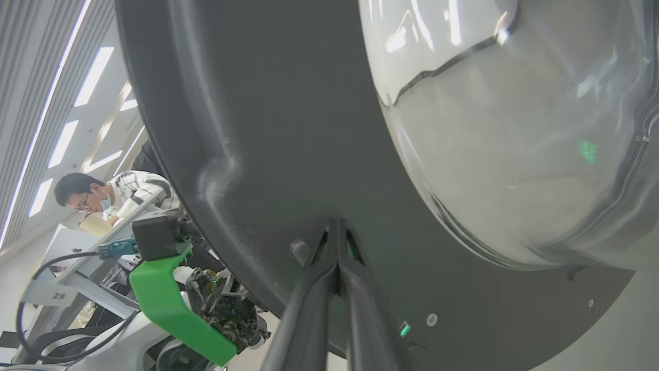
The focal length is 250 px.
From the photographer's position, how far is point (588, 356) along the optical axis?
34.7 centimetres
